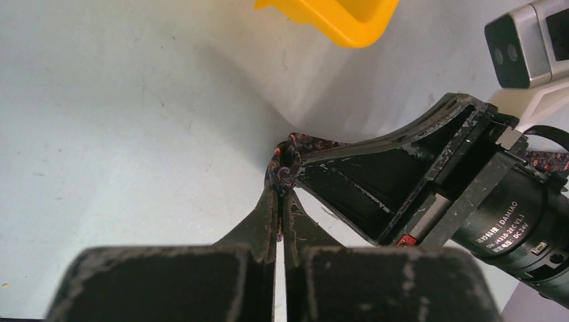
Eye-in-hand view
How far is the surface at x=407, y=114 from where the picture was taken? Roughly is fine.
Around 27 cm
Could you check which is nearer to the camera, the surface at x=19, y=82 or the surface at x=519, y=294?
The surface at x=19, y=82
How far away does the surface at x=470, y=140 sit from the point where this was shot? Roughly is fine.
Around 15 cm
